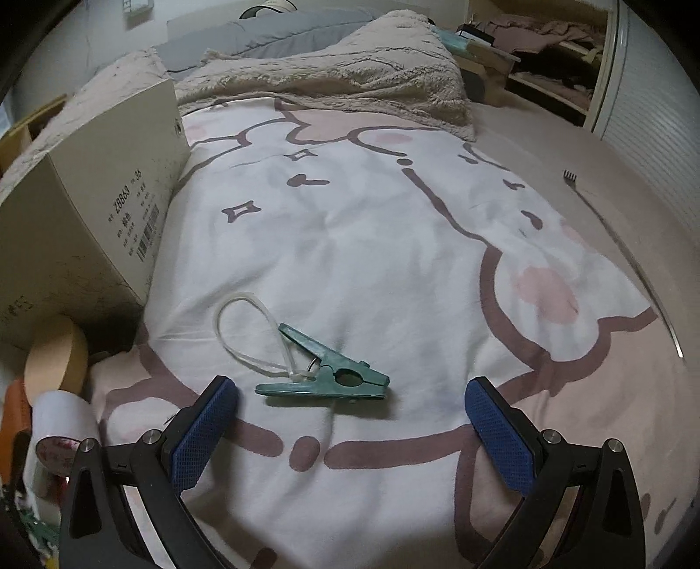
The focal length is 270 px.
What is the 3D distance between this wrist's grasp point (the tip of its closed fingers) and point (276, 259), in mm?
78

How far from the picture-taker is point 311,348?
11.2 cm

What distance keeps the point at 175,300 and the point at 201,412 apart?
83 mm

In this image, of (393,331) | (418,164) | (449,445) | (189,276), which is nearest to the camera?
(449,445)

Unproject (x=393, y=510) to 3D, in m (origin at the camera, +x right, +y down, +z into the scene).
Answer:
(0.015, 0.074, 0.074)

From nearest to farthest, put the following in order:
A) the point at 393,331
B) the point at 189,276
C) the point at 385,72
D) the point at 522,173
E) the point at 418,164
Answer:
1. the point at 393,331
2. the point at 189,276
3. the point at 418,164
4. the point at 522,173
5. the point at 385,72

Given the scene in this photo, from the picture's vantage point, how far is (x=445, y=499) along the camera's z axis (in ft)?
0.25

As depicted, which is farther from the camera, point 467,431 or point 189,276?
point 189,276

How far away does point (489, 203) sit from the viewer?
0.625 ft

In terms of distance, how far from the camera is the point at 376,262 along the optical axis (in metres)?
0.15

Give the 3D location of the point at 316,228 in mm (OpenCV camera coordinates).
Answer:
(-23, -46, 166)

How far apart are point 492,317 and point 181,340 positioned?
15.9 cm

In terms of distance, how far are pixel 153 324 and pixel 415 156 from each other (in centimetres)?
25.8

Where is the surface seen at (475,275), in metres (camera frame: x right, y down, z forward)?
(0.070, -0.015, 0.141)

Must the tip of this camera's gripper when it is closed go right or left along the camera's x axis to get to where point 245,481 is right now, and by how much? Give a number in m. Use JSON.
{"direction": "left", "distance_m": 0.042}

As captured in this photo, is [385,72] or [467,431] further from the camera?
[385,72]

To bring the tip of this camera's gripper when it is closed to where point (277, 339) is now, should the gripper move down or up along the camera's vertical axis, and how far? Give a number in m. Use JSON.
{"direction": "up", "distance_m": 0.019}

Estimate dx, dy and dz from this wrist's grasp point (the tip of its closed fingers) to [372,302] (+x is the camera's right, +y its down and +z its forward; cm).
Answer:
(0.8, -3.6, 0.1)

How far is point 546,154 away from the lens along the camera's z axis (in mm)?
334

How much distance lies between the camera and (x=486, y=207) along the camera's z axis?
0.19 metres

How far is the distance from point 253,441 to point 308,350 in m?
0.04

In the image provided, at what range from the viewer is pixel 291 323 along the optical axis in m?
0.12

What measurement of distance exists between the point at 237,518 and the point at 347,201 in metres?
0.20

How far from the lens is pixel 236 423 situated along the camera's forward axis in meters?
0.10

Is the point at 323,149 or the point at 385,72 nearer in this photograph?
the point at 323,149

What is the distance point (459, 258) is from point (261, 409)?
0.432 ft

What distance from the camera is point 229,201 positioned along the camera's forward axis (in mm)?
187
